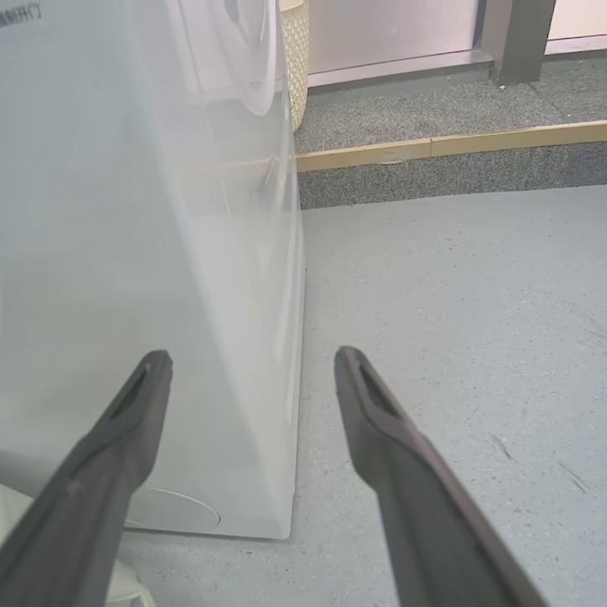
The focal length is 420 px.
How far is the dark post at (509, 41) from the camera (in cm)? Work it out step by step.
Physical size ≈ 12.9 cm
Edge pixels: (481, 40), (547, 43)
Apparent size = sqrt((547 - 481)^2 + (43 - 40)^2) = 66 px
Distance = focal length * physical size / apparent size = 420 * 12.9 / 66 = 82.1 cm
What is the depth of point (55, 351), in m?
0.203
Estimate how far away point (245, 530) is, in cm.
35.6
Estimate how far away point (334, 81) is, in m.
0.927
